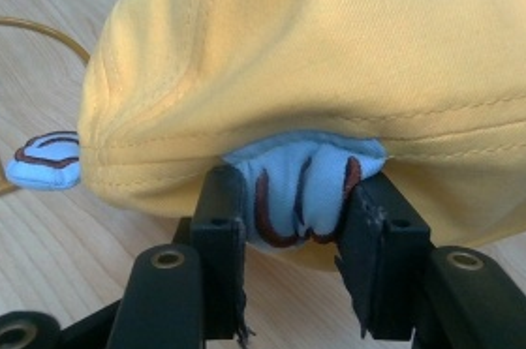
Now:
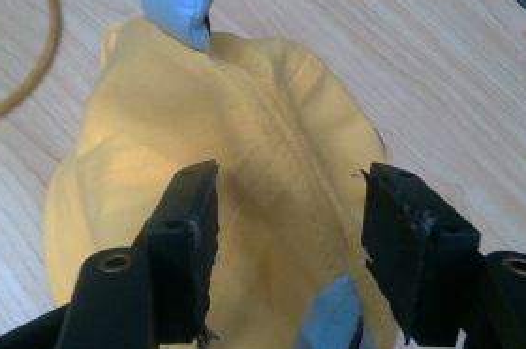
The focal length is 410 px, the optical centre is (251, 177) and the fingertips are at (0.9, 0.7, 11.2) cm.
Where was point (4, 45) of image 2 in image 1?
[50, 116]
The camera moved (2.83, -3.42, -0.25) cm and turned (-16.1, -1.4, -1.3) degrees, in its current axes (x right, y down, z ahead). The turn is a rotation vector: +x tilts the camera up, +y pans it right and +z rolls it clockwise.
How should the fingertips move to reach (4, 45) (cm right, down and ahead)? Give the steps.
Match in image 1: (50, 116)
Lens distortion: small
Corrected for the turn = (50, 116) rotated by (16.1, 1.4, 1.3) degrees = (48, -14)
Parallax in y = -14 − 45 = -59 px
Pixels from centre = -14 − 177 = -191 px
Depth = (focal length × move down − pixels from centre × move ahead) / parallax = (410 × (-3.42) − (-191) × (-0.25)) / (-59) = (-1402.2 − 47.75) / (-59) = -1449.95 / (-59) = 24.6 cm
Right of the camera = (x − centre x) × depth / focal length = (4 − 251) × 24.6 / 410 = -14.8 cm
Down from the camera = (y − centre y) × depth / focal length = (45 − 177) × 24.6 / 410 = -7.9 cm
From the fingertips = (right, down, depth) − fingertips = (-14.8, -7.9, 24.6) − (0.9, 0.7, 11.2) = (-15.7, -8.6, 13.4) cm
Between the fingers? no
